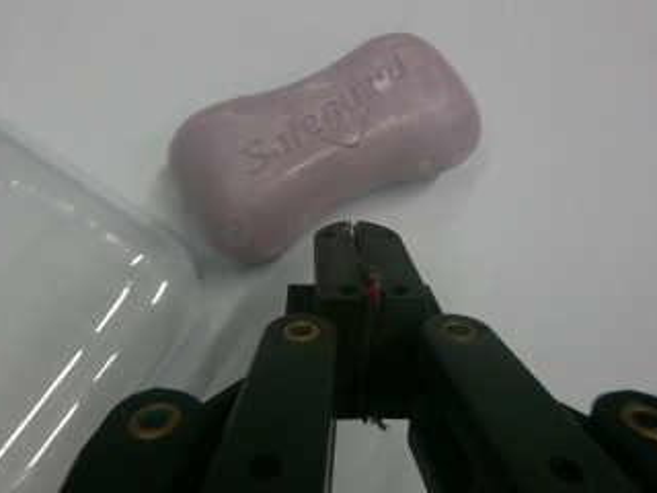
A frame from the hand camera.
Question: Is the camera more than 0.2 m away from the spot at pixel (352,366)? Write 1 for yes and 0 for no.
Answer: 0

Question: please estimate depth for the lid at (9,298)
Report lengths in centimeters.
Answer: 13.3

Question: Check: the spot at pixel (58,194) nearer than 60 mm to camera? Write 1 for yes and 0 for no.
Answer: 0

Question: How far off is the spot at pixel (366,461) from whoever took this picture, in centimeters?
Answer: 12.4

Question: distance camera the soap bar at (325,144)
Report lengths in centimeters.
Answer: 12.4

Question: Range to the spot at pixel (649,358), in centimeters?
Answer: 13.7

